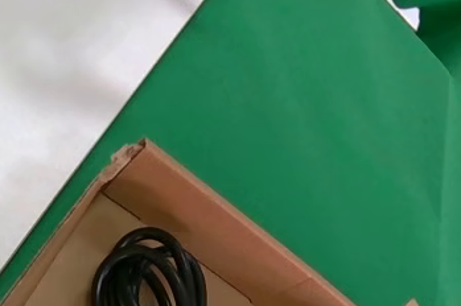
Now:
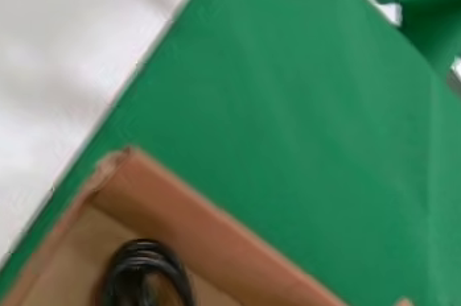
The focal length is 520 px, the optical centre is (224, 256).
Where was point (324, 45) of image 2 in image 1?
[341, 47]
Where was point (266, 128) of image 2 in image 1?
[280, 127]
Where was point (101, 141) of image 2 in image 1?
[117, 134]
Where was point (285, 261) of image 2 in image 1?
[294, 258]
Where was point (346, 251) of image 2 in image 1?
[356, 252]
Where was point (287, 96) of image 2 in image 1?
[302, 97]
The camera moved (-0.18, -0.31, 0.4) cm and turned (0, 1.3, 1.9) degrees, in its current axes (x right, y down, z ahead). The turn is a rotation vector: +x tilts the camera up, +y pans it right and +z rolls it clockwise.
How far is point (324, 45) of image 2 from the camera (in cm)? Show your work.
Match in image 1: (341, 47)
Lens distortion: small
Without the rotation = (341, 47) rotated by (0, -1.3, -1.9) degrees = (322, 44)
Shift in x = 322 - 324 = -2 px, too small to triangulate
Depth ~ 51.9 cm
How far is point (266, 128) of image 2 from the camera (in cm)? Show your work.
Match in image 1: (280, 127)
Lens distortion: small
Without the rotation = (280, 127) rotated by (0, -1.3, -1.9) degrees = (264, 126)
Shift in x = 264 - 266 = -2 px, too small to triangulate
Depth ~ 40.8 cm
